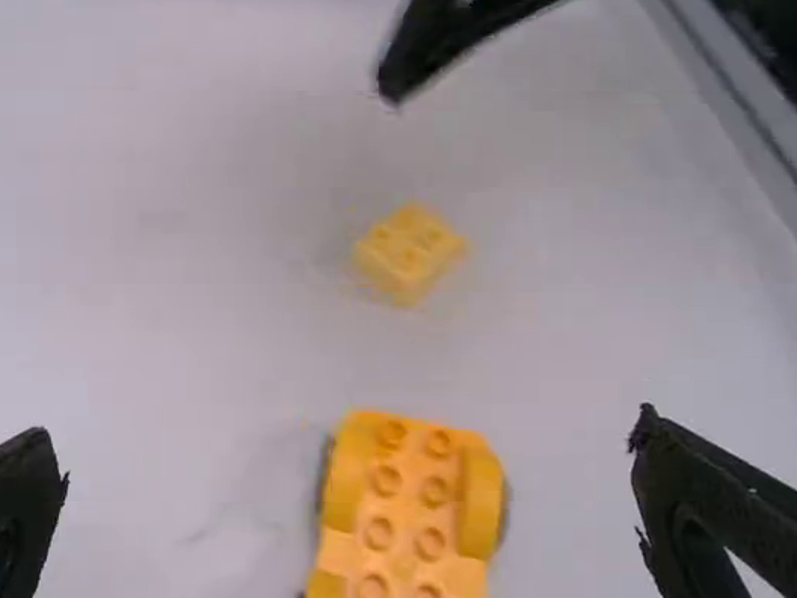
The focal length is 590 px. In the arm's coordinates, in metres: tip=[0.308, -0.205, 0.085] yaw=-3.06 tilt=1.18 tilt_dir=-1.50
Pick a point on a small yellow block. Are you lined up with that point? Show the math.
Small yellow block: pixel (408, 254)
Going straight down, the gripper lands at: (344, 588)
Gap right in the picture ≈ 0.029 m
Gap up in the picture ≈ 0.129 m
Picture right, in the arm's axes = (cos(yaw), sin(yaw)) = (cos(-3.06), sin(-3.06)) = (-0.997, -0.082)
Picture up, in the arm's axes = (-sin(yaw), cos(yaw)) = (0.082, -0.997)
Move = gap right × picture right + gap up × picture up = 0.029 × (-0.997, -0.082) + 0.129 × (0.082, -0.997) = (-0.018, -0.131) m
New position = tip + move = (0.308, -0.205) + (-0.018, -0.131) = (0.290, -0.336) m
Distance to move = √((-0.018)² + (-0.131)²) = 0.132 m
Lined up (within 0.02 m)? 0.132 ≥ 0.02, so no
